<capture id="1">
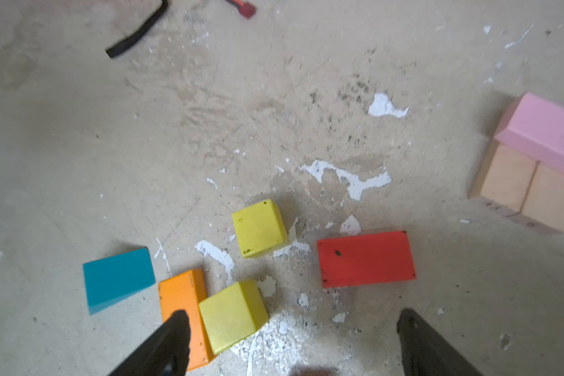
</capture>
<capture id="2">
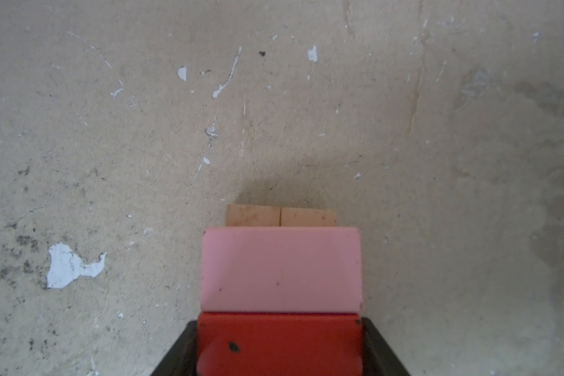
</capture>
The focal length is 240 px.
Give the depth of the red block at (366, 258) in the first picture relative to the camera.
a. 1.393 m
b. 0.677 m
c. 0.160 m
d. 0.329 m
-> c
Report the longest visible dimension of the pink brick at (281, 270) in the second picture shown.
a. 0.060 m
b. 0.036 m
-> a
